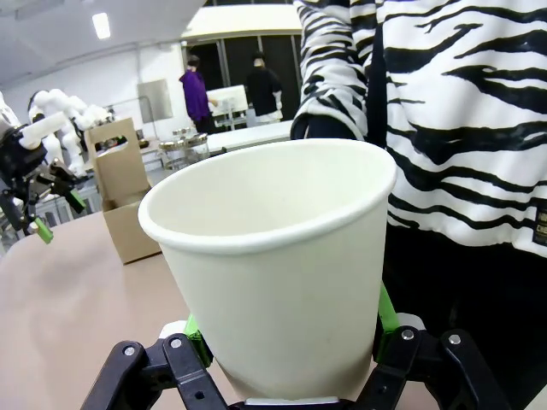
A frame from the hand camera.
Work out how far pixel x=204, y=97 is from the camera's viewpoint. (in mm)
3988mm
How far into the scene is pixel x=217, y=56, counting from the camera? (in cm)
609cm
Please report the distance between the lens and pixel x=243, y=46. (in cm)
620cm
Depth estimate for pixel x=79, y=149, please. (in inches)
99in
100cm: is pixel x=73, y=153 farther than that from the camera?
Yes
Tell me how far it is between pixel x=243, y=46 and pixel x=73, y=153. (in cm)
499cm
